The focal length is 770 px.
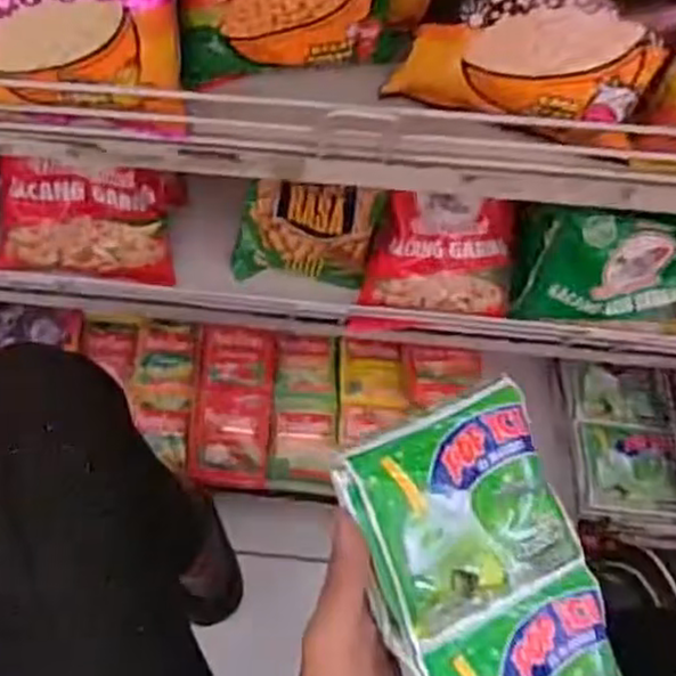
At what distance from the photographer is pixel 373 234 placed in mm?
607

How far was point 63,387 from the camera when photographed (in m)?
0.53

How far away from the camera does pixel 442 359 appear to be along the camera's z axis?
2.822 ft

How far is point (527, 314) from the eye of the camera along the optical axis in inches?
26.20

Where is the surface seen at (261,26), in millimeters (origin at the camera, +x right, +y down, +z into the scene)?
(-39, -162, 382)

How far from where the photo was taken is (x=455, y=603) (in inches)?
14.45

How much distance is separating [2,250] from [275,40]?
32.9cm

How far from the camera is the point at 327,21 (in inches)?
15.32

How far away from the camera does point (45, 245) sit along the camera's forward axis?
0.58 metres

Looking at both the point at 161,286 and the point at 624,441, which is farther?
the point at 624,441

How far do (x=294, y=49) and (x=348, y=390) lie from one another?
51.4 centimetres

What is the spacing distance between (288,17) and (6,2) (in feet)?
0.46

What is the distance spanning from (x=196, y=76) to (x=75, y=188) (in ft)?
0.70

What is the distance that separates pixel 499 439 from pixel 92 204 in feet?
1.17

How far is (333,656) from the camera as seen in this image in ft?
1.15

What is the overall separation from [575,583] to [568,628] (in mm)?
20

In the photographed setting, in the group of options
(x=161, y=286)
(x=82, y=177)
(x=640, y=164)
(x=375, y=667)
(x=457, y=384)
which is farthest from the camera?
(x=457, y=384)

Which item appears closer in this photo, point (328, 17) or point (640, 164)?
point (328, 17)

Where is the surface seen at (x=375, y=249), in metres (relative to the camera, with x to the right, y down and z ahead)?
(0.026, -0.072, 0.615)

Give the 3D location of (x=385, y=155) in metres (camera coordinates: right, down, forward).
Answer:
(0.024, -0.099, 0.415)

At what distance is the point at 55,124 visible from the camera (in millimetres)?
391

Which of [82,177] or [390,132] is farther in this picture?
[82,177]

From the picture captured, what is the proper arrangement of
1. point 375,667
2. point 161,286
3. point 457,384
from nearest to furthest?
1. point 375,667
2. point 161,286
3. point 457,384
